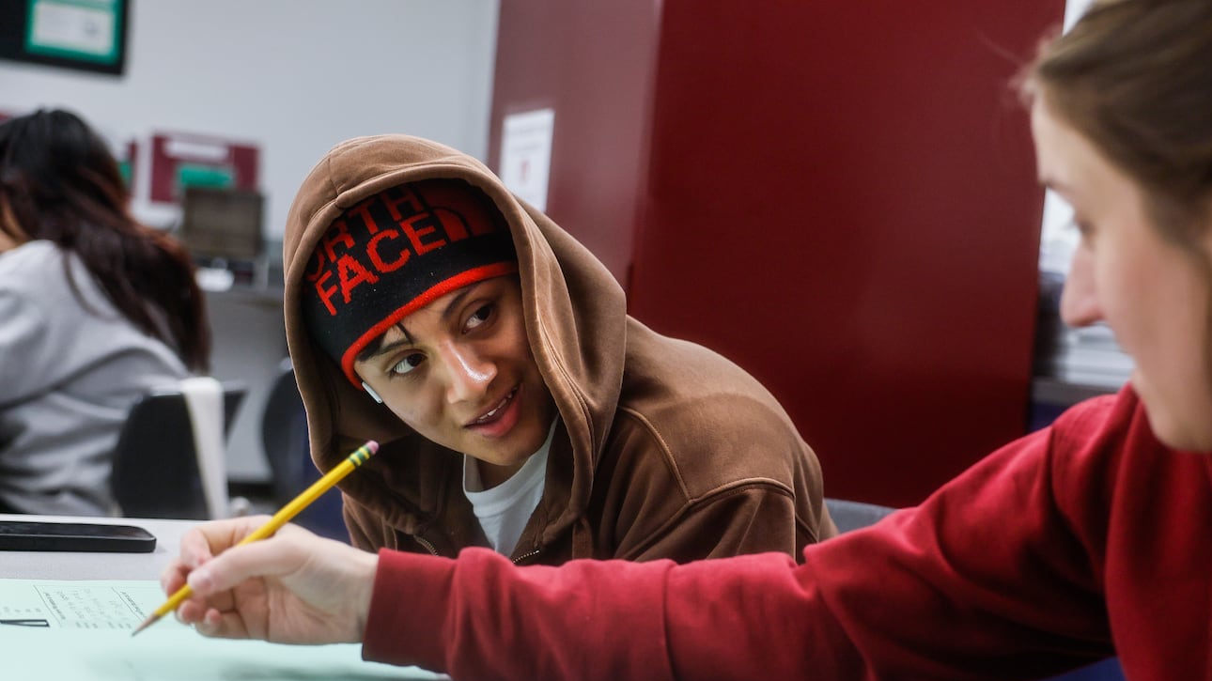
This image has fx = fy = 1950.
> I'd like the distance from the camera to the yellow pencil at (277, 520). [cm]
Approx. 106.3 cm.
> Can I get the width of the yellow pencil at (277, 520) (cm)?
Approx. 0.6 cm.
